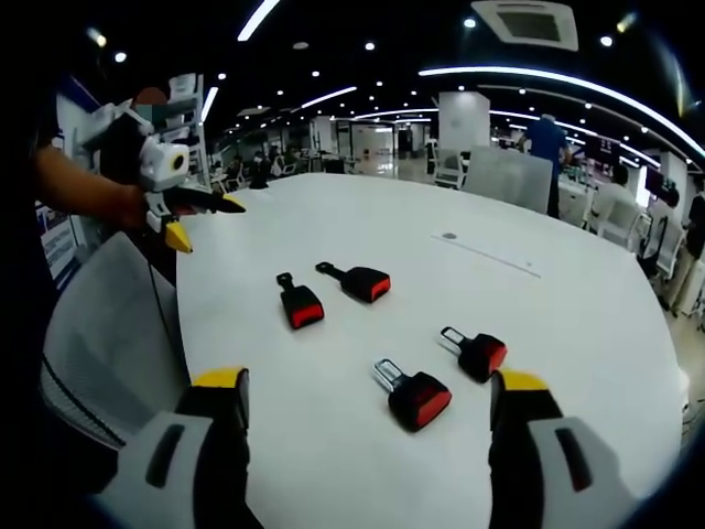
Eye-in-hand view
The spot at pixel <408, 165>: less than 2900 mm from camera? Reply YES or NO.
NO
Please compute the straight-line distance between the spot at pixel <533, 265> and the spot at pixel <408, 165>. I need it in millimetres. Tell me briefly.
Around 5741 mm, point to point.
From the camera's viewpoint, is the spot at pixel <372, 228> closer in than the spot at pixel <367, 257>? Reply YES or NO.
NO
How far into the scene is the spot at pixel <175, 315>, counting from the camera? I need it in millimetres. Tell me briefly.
Somewhere near 339 mm.
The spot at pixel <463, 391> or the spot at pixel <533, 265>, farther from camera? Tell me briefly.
The spot at pixel <533, 265>, it's more distant.
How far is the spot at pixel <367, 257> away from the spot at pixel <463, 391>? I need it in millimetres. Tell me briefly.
Straight line: 322 mm.
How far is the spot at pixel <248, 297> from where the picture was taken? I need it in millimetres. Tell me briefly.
About 368 mm.
